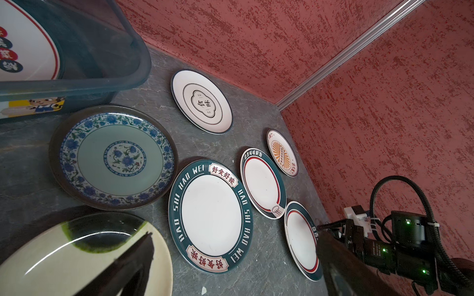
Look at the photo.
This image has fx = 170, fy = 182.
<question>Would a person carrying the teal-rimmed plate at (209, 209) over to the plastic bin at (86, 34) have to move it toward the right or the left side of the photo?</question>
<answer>left</answer>
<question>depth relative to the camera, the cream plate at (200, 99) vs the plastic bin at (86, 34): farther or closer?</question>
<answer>farther</answer>
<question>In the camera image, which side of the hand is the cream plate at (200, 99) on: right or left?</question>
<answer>left</answer>
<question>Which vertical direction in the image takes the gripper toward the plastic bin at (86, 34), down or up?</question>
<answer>up</answer>
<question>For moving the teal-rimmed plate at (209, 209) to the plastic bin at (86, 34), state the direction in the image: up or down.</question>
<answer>up</answer>
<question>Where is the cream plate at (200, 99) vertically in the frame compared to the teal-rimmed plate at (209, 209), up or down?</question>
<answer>up</answer>
